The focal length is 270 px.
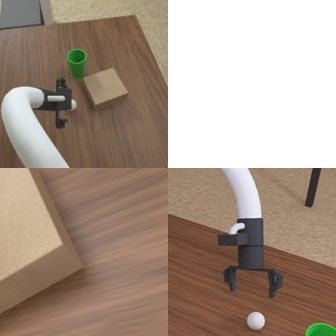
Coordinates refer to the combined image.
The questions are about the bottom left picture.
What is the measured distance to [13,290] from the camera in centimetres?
21.7

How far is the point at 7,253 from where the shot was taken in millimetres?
205

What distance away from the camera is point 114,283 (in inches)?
8.63

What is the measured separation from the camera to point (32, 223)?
209 millimetres

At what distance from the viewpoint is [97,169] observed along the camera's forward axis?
27.2 cm

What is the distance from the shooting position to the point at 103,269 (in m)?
0.227

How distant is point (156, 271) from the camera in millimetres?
212

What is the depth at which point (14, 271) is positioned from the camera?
196 millimetres

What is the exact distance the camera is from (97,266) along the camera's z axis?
23.0 centimetres
